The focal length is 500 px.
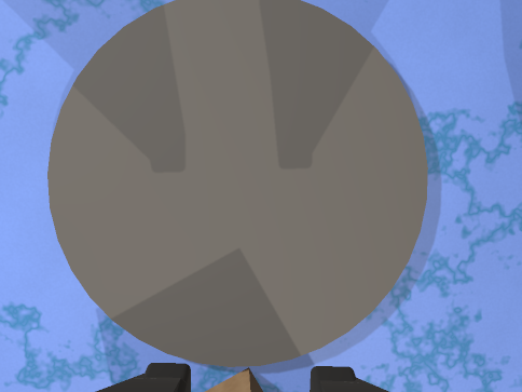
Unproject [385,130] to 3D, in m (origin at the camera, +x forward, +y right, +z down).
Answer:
(0.132, 0.033, -0.018)

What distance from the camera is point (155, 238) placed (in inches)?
5.22

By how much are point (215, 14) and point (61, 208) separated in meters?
0.064

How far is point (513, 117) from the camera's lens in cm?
13.8

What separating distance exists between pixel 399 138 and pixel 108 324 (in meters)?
0.095

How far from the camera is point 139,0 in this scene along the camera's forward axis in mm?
128

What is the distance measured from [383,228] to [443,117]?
0.035m

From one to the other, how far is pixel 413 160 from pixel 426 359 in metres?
0.059

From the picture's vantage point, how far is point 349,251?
0.136 meters

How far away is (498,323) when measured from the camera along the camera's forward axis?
0.146 m

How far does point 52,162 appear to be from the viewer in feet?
0.421

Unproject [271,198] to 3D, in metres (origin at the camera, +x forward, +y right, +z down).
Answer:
(0.133, 0.003, 0.001)

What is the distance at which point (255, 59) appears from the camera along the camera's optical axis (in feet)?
0.418

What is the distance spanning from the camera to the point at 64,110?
127mm

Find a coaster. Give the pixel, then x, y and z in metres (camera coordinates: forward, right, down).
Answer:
(238,177), at (0.132, -0.006, -0.005)
